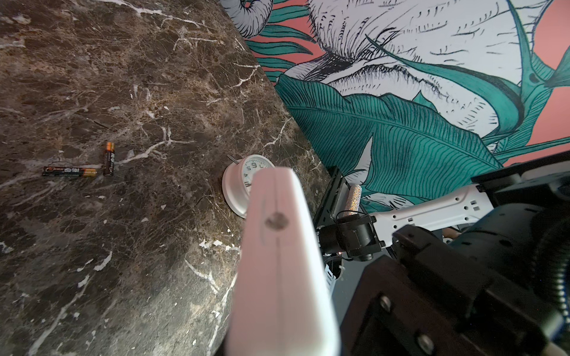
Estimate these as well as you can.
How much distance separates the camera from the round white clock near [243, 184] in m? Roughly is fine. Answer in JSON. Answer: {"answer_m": 0.35}
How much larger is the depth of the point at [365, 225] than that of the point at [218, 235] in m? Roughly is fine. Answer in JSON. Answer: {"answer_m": 0.07}
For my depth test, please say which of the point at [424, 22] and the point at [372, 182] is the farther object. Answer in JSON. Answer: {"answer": "point at [372, 182]"}
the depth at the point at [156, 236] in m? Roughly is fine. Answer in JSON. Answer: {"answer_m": 0.27}
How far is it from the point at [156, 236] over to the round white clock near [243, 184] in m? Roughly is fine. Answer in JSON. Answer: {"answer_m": 0.14}
